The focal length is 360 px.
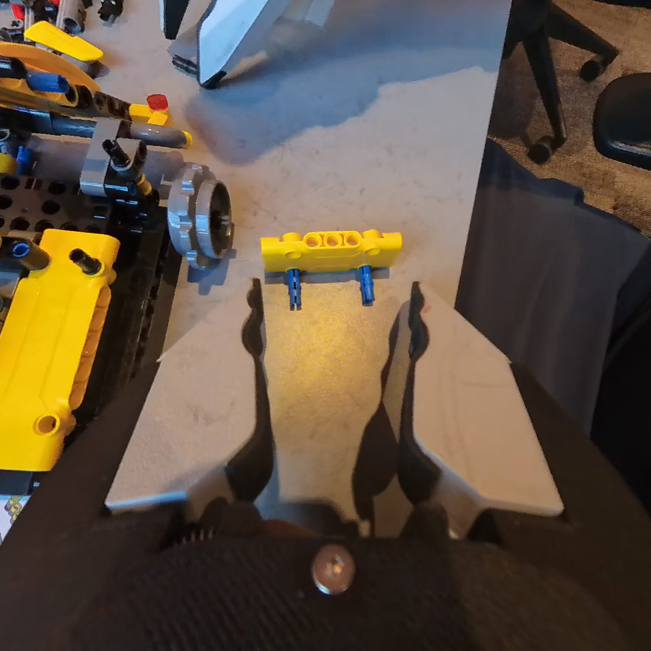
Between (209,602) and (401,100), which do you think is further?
(401,100)

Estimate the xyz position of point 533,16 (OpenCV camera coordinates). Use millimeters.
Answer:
(501, -742, 829)

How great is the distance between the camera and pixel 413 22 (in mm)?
208

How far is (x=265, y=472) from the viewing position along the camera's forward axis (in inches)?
3.08

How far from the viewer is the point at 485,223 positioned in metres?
0.275

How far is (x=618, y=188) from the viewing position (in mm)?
1005

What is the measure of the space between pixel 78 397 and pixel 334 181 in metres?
0.139

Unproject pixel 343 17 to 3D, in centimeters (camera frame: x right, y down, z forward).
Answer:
(1.1, -18.0, 20.6)

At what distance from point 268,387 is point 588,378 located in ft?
0.698

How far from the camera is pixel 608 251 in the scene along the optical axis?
267 millimetres

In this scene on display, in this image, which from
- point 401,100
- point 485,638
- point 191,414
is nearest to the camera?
point 485,638

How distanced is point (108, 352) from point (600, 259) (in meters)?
0.318

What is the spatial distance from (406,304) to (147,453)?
122mm

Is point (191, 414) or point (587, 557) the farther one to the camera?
point (191, 414)

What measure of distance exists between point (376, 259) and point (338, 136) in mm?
77

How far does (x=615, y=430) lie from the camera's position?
21.0cm

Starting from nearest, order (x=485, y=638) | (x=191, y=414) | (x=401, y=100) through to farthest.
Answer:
1. (x=485, y=638)
2. (x=191, y=414)
3. (x=401, y=100)

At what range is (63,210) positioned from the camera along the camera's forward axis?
5.17 inches

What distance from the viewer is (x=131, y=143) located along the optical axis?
131 millimetres

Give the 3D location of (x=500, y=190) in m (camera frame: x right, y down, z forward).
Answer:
(0.143, -0.111, 0.286)

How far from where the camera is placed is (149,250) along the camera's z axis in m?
0.138

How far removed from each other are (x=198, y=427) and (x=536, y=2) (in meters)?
1.189

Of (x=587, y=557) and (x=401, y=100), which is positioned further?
(x=401, y=100)
